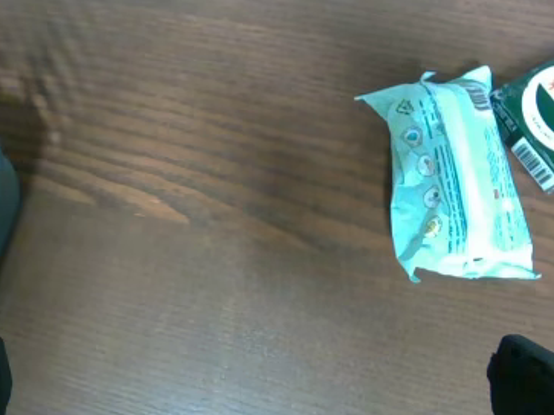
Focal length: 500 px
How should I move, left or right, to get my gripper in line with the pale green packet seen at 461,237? right
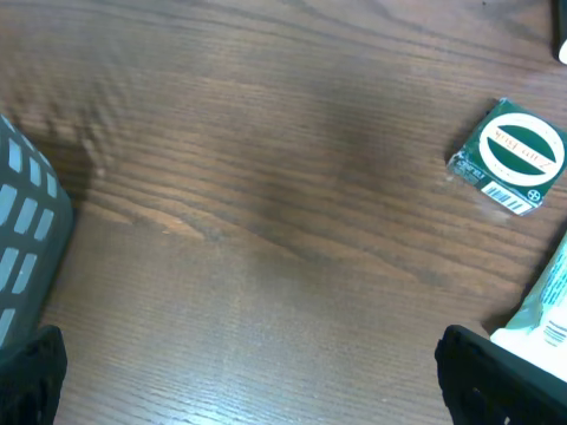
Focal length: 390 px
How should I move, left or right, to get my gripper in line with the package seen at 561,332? right
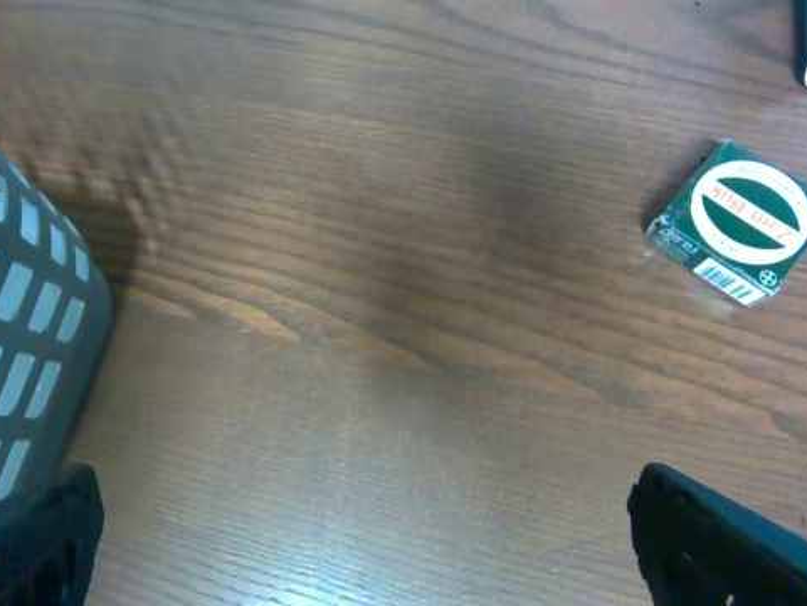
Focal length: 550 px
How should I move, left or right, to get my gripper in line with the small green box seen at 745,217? right
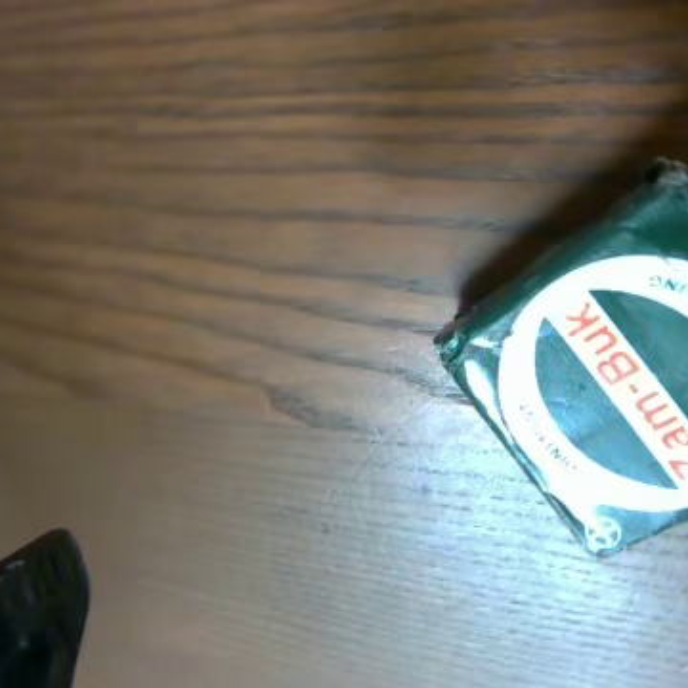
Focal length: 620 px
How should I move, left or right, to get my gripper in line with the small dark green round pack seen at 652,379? right
